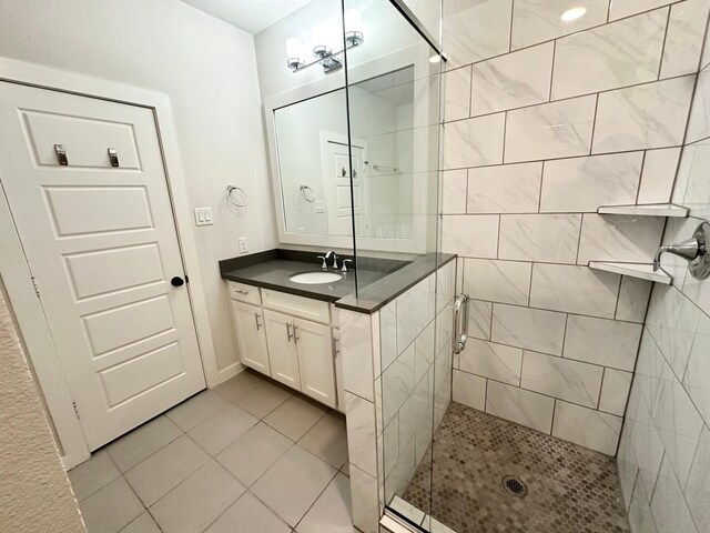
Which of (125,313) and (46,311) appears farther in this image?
(125,313)

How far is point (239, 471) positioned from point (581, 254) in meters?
2.00

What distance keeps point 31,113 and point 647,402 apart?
2923 mm

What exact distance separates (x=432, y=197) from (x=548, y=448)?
146cm

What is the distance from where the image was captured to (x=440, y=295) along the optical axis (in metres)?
1.49

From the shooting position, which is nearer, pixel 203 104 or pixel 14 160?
pixel 14 160

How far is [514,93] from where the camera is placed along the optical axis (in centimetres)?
129

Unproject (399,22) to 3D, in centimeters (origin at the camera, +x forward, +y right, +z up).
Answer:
(119, 19, 104)

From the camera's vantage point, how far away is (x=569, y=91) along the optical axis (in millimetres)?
1179

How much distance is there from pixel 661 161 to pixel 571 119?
0.36 meters

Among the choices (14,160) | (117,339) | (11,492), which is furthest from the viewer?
(117,339)

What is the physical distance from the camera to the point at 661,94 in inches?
40.7

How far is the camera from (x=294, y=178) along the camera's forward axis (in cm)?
222

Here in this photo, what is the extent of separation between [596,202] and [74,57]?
8.45ft

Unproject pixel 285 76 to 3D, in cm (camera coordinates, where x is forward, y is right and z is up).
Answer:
(205, -51, 140)

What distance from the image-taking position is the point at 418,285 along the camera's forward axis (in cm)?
124

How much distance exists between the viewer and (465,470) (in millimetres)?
1376

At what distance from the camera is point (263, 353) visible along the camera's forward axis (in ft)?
6.64

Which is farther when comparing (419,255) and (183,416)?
(183,416)

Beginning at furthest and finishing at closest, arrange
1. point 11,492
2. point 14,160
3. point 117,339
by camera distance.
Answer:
point 117,339 → point 14,160 → point 11,492

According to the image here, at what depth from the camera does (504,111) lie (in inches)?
52.2

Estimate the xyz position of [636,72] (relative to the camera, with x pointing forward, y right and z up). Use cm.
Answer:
(106, 107, 73)

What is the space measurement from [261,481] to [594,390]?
171cm
